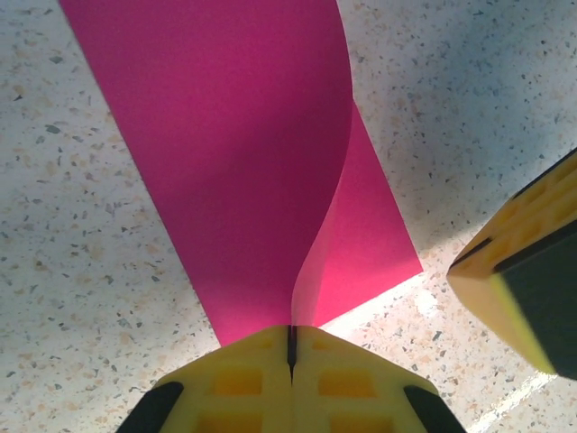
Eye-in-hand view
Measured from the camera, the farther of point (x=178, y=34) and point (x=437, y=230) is point (x=437, y=230).
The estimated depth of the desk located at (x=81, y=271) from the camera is 13.5 cm.
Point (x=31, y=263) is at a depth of 13.1 cm.
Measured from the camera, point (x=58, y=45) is 13.2 cm away.
